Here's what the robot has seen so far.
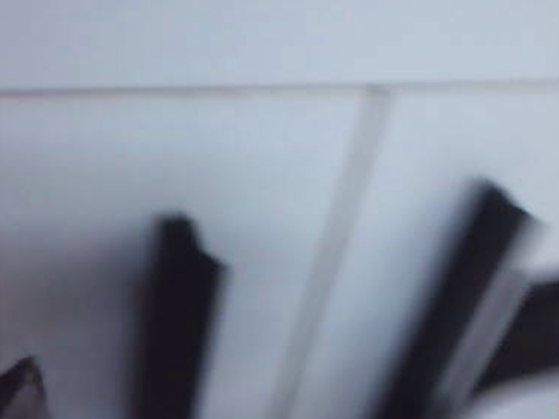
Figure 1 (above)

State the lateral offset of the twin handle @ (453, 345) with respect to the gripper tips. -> right: 3.1 cm
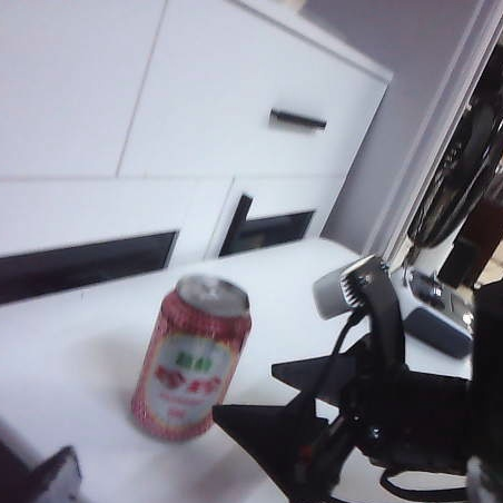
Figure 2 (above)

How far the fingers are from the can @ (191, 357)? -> 25.3 cm
